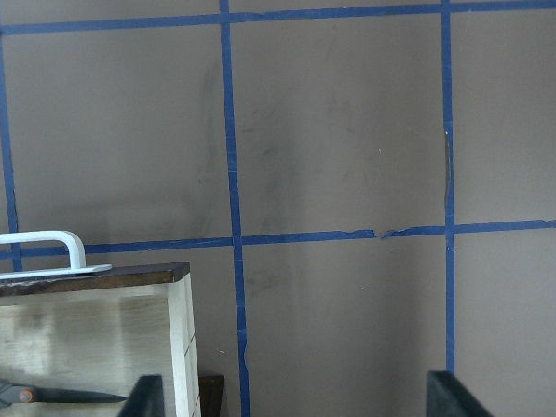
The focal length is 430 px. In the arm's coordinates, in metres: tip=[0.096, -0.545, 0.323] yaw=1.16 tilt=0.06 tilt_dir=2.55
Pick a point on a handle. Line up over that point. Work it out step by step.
Handle: pixel (74, 246)
Going straight down, the gripper lands at: (268, 265)
Gap right in the image ≈ -0.152 m
Gap up in the image ≈ 0.038 m
Image right, in the arm's axes = (cos(yaw), sin(yaw)) = (cos(1.16), sin(1.16)) = (0.399, 0.917)
Image up, in the arm's axes = (-sin(yaw), cos(yaw)) = (-0.917, 0.399)
Move = gap right × image right + gap up × image up = -0.152 × (0.399, 0.917) + 0.038 × (-0.917, 0.399) = (-0.095, -0.124) m
New position = tip + move = (0.096, -0.545) + (-0.095, -0.124) = (0.001, -0.669) m
Distance to move = √((-0.095)² + (-0.124)²) = 0.156 m
Lined up to begin with (within 0.02 m)? 0.156 ≥ 0.02, so no
